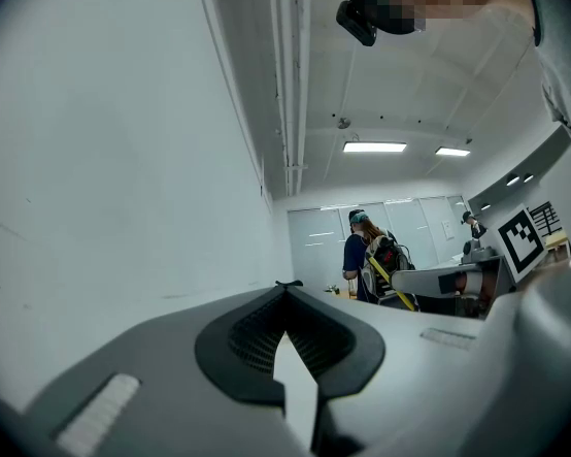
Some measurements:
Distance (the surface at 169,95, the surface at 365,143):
2.47m
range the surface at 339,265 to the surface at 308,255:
0.60m
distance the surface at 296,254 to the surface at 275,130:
2.21m
